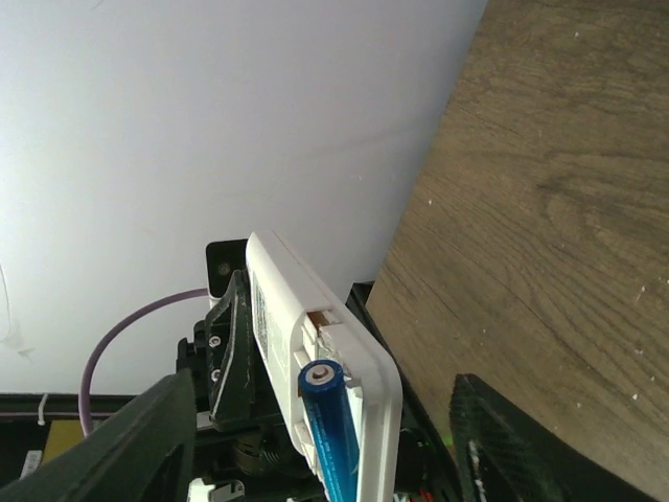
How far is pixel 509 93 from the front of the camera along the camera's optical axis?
1.399 ft

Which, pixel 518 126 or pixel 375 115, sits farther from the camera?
pixel 375 115

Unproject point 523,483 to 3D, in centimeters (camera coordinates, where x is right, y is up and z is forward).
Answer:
(2.9, -3.5, 6.1)

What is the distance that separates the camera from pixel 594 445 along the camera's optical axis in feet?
0.97

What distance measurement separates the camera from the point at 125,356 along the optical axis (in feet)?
2.14

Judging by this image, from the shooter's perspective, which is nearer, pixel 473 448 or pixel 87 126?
pixel 473 448

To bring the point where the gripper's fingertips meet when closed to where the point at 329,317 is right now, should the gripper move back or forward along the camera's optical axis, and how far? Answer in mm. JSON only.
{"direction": "forward", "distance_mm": 27}

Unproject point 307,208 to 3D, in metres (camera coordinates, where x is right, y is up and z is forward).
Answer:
(-0.037, 0.064, 0.620)

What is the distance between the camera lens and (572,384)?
1.042ft

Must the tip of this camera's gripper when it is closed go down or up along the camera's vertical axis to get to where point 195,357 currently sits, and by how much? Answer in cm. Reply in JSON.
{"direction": "down", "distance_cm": 2.9}

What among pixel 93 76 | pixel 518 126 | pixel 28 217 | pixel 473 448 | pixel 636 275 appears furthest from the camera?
pixel 28 217

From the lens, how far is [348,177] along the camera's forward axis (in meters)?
0.61

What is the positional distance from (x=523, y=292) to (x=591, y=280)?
6.6 centimetres

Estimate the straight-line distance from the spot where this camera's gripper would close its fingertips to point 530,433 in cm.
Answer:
4.3

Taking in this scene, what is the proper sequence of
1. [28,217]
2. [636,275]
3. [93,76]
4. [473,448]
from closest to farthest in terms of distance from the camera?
1. [473,448]
2. [636,275]
3. [93,76]
4. [28,217]

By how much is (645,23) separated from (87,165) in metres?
0.58

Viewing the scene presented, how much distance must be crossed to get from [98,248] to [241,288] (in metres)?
0.47

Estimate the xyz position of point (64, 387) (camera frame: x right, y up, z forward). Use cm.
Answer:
(-43.8, -22.3, 65.9)

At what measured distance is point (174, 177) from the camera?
1.780 feet

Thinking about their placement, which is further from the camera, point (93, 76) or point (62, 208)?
point (62, 208)

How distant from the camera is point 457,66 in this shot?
57.2 centimetres

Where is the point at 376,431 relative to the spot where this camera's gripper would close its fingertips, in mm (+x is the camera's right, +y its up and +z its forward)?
(9, -8, 1)

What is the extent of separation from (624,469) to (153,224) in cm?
56.6

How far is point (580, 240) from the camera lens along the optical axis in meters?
0.33

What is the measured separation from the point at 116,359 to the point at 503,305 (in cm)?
58.5

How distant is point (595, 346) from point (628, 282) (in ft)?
0.18

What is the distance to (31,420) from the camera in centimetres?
65.8
